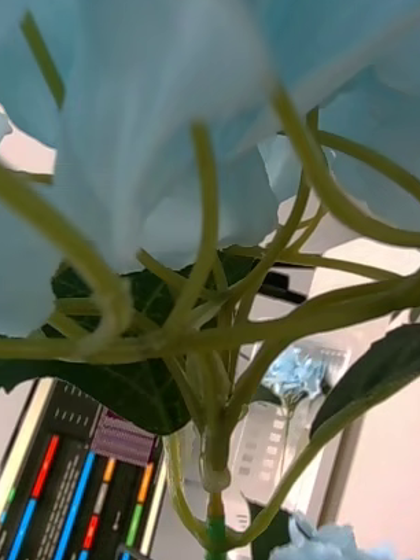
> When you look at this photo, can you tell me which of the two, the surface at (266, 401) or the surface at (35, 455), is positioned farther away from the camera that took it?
The surface at (35, 455)
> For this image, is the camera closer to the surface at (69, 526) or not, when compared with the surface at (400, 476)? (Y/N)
N
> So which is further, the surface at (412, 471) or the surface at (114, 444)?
The surface at (114, 444)
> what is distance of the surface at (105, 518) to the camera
1.96 m
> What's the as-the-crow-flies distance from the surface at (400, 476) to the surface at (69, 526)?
1.65 m
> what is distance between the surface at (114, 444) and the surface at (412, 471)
1.70 m
